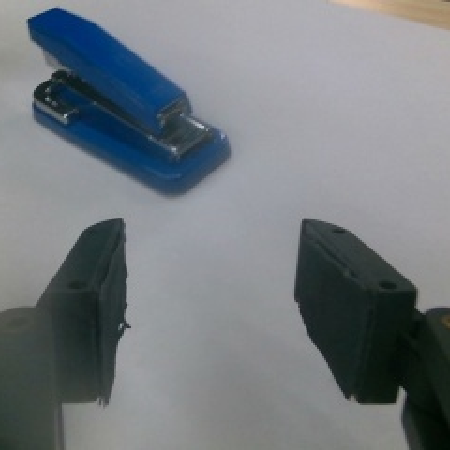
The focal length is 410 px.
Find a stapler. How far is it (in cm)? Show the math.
Location: (126, 100)
Opposite edges: (89, 151), (144, 61)
Apparent size = √((144 − 89)² + (151 − 61)²) = 105 px
Physical size ≈ 5.7 cm
Distance from the camera = focal length × physical size / apparent size = 410 × 5.7 / 105 = 22.3 cm
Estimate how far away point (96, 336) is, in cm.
7.4
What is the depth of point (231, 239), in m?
0.18
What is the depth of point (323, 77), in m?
0.27
